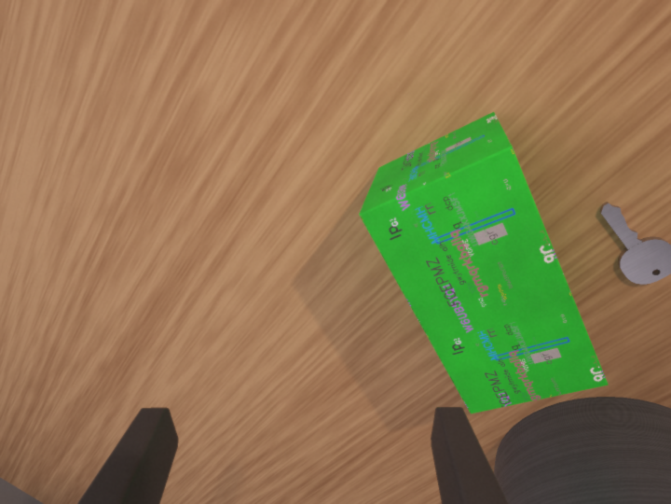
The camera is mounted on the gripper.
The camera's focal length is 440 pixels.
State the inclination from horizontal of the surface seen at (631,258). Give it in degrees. Roughly 0°
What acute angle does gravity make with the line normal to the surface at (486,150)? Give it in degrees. Roughly 90°
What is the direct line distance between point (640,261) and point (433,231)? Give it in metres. Roughly 0.141m
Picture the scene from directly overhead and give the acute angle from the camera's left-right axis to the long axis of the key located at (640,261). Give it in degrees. Roughly 46°
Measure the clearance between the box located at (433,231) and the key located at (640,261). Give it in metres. Roughly 0.030m
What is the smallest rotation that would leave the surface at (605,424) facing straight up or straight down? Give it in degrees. Roughly 81°
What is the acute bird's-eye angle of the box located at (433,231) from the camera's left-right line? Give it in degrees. Roughly 60°
